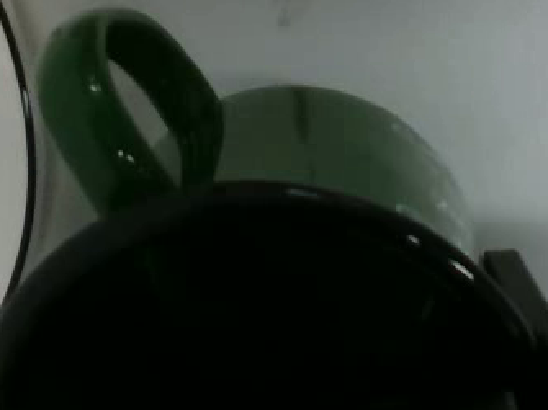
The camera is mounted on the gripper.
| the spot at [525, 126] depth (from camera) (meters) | 0.21 |
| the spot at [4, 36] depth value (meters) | 0.23 |
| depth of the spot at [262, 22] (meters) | 0.22 |
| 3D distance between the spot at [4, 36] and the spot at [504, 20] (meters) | 0.11 |
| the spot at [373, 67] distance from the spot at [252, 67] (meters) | 0.03 |
